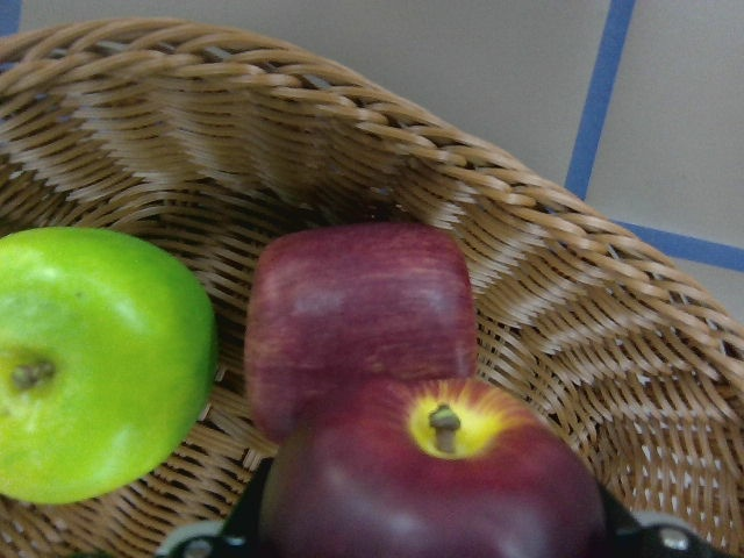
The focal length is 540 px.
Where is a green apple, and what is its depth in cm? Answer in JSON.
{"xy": [109, 331], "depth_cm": 14.2}
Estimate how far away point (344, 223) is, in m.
0.209
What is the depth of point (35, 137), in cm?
16.6
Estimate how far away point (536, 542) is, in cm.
11.0
